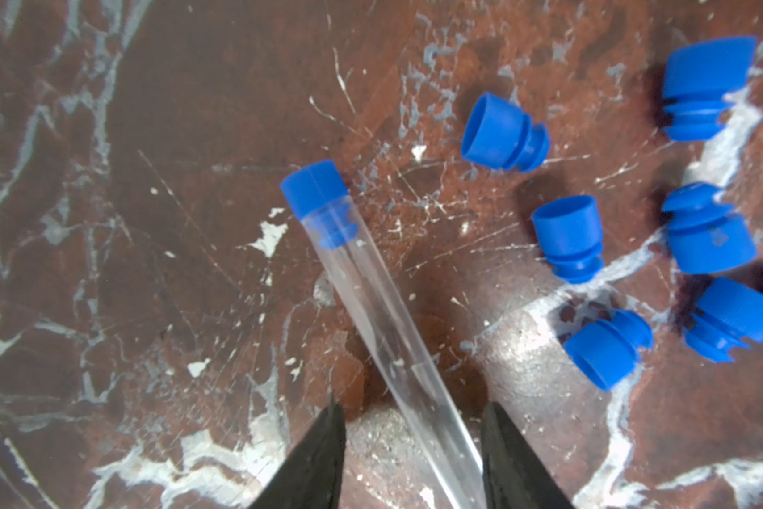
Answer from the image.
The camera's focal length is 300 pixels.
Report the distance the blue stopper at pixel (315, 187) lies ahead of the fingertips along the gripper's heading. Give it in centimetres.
1.4 cm forward.
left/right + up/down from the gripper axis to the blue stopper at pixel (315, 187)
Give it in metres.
The gripper should go 0.025 m left and 0.066 m up.
